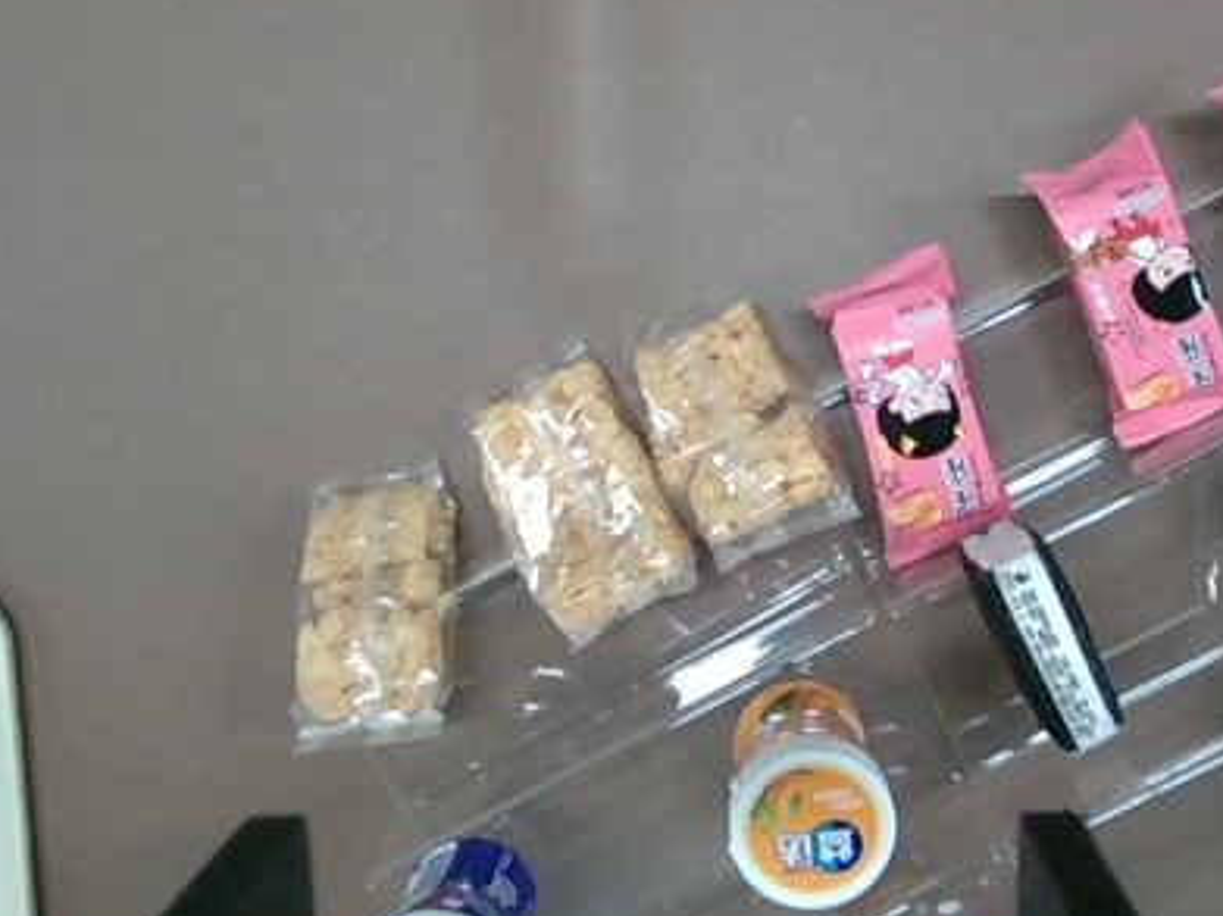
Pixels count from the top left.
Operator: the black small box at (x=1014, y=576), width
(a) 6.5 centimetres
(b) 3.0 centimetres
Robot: b
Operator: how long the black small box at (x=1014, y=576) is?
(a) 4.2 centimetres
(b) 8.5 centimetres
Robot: b
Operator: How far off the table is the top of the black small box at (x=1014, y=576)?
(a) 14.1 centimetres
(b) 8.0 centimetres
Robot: a
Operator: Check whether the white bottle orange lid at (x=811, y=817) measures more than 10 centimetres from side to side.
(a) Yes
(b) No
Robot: b
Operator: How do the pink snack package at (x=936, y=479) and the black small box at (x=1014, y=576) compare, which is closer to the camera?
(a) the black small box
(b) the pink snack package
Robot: a
